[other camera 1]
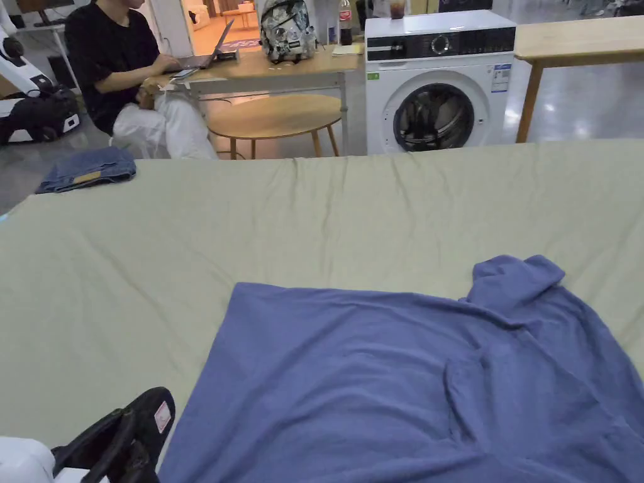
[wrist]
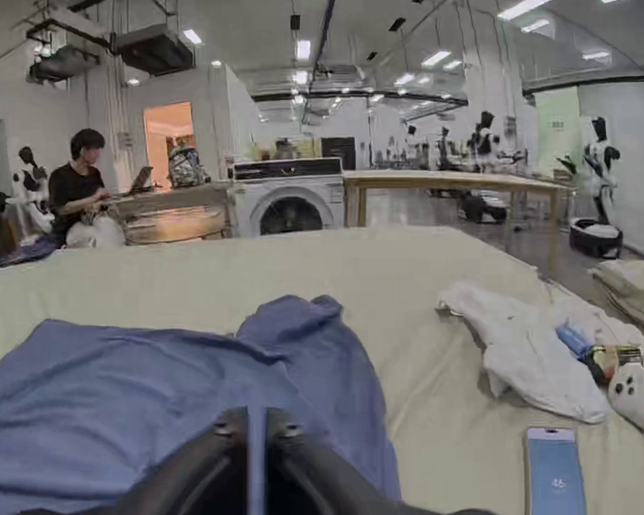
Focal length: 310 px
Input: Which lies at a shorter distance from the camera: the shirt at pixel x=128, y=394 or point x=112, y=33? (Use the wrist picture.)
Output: shirt at pixel x=128, y=394
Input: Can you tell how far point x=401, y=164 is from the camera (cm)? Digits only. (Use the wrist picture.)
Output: 824.8
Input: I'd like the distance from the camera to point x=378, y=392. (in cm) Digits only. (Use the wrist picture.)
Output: 35.2
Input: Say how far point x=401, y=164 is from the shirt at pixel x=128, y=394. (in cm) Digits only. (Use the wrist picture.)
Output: 874.8
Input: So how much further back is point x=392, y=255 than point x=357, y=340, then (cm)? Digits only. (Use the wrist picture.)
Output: 43.5
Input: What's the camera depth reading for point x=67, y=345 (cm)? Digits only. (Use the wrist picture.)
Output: 41.4
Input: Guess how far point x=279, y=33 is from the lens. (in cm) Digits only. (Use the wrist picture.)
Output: 717.1
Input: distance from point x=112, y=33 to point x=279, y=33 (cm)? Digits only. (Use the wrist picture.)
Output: 463.0
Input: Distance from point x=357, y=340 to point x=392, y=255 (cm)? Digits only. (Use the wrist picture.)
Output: 47.8
